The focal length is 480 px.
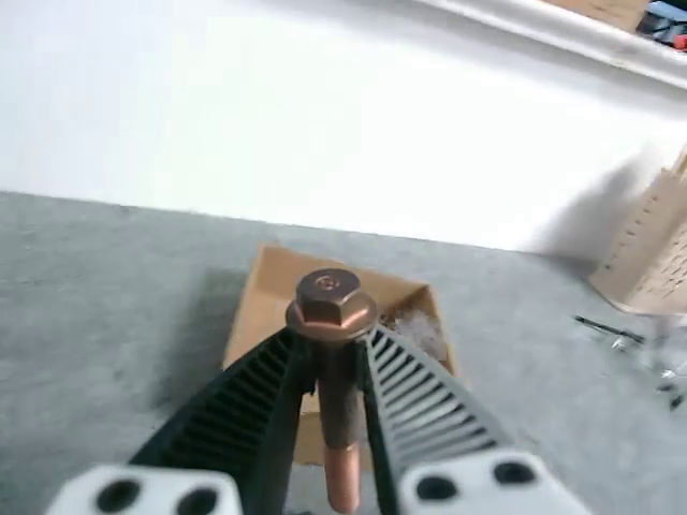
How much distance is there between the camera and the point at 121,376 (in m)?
0.292

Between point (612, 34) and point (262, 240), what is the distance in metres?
0.416

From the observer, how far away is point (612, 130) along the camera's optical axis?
59.3cm

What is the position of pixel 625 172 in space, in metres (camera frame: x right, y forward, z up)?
(0.367, 0.633, 0.110)

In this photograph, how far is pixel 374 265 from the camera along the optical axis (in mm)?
527

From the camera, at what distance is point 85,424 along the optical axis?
26.0 cm

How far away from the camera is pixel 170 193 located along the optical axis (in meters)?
0.506

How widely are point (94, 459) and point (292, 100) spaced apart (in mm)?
364

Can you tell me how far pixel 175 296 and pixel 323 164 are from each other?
241 millimetres

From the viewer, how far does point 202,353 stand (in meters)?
0.325

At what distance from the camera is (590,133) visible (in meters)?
0.590

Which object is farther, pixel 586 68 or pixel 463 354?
pixel 586 68

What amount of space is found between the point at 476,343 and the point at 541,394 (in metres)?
0.071

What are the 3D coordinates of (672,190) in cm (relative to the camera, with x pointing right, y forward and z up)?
(38.0, 56.0, 7.7)

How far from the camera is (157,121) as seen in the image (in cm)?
46.8

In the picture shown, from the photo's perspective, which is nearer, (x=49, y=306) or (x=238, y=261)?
(x=49, y=306)

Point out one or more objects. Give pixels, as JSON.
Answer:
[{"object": "copper bolt", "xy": [333, 312]}]

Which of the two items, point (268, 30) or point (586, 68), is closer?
point (268, 30)
